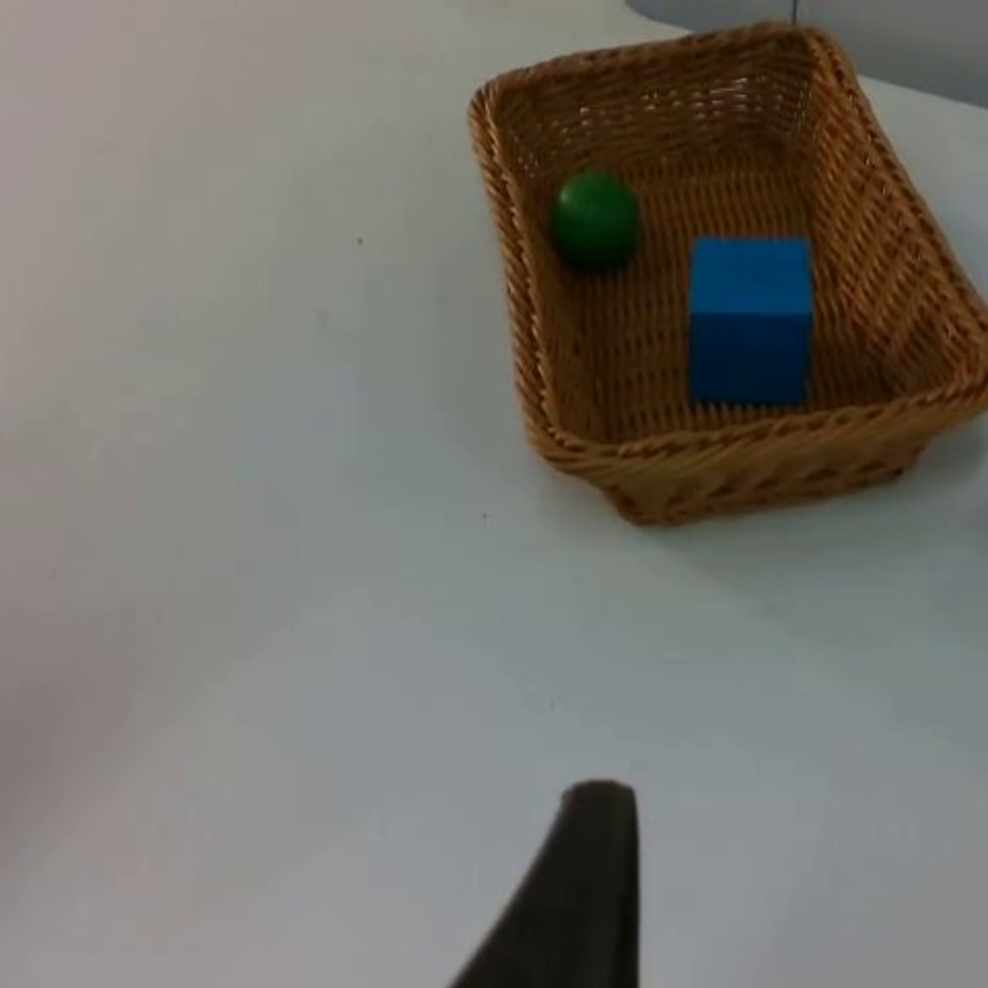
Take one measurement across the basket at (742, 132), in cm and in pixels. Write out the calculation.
Real size ≈ 18.7 cm
Opposite edges: (512, 309), (939, 232)
Size in the image = √((939 - 512)² + (309 - 232)²) = 434 px
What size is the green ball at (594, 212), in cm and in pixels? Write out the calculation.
Real size ≈ 4.6 cm
Opposite edges: (594, 171), (594, 270)
Size in the image = 270 - 171 = 99 px
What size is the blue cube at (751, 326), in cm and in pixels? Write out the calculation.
Real size ≈ 6.9 cm
Opposite edges: (751, 239), (751, 402)
Size in the image = 402 - 239 = 163 px
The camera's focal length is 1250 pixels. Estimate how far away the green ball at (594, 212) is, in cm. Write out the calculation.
Depth = focal length × real size / size in the image = 1250 × 4.6 / 99 = 58.1 cm
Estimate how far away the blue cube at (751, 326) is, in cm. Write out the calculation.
Depth = focal length × real size / size in the image = 1250 × 6.9 / 163 = 52.9 cm
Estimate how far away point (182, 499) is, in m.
0.540
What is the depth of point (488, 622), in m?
0.494
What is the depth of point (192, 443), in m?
0.561
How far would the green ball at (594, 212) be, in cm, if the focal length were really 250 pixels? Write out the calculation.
Depth = focal length × real size / size in the image = 250 × 4.6 / 99 = 11.6 cm
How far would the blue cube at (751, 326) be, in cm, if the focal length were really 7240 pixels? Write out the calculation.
Depth = focal length × real size / size in the image = 7240 × 6.9 / 163 = 306.5 cm
